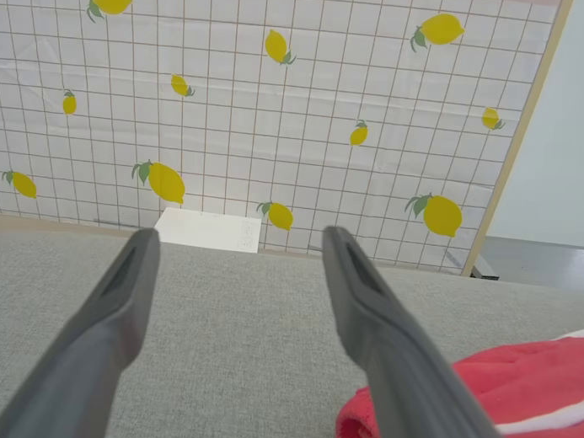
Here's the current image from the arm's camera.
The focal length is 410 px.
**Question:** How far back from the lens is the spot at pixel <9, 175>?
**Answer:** Estimated at 846 millimetres.

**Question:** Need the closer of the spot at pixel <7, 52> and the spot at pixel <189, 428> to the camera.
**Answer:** The spot at pixel <189, 428> is nearer.

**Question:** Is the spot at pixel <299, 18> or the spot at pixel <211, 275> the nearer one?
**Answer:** The spot at pixel <211, 275> is the nearer one.

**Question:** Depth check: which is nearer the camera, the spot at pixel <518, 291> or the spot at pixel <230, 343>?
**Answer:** The spot at pixel <230, 343> is closest.

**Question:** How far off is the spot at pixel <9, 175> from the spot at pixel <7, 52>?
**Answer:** They're about 276 millimetres apart.

